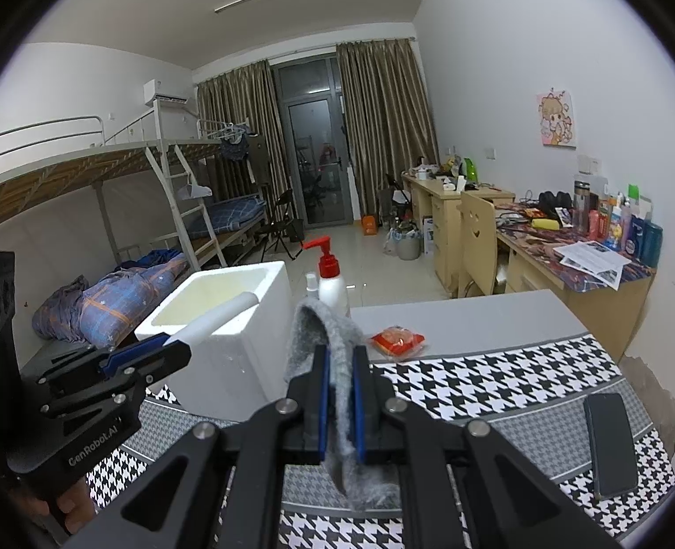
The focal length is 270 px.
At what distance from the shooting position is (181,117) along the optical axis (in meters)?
2.958

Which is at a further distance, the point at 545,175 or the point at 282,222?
the point at 282,222

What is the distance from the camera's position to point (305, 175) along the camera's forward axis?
12.562 ft

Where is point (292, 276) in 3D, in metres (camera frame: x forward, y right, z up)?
(2.644, -0.442, -0.017)

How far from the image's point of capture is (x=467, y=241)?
1.205 metres

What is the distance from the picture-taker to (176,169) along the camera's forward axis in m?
2.840

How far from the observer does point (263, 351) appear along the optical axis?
0.294 metres

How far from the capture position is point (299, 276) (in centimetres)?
261.7

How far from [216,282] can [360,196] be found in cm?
349.6

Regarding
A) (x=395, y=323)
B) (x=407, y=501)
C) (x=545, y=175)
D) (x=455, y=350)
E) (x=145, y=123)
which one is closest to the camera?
(x=407, y=501)

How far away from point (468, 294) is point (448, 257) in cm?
43.9

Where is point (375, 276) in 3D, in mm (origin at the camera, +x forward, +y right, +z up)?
(2361, 336, -19)

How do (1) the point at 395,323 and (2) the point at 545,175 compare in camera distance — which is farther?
(2) the point at 545,175

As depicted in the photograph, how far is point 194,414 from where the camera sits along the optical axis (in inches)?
13.14

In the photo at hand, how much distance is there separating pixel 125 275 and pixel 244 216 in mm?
2045

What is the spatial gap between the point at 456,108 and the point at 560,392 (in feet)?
9.497

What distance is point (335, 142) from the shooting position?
3.572m

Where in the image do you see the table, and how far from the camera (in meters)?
[493, 380], 0.319 meters
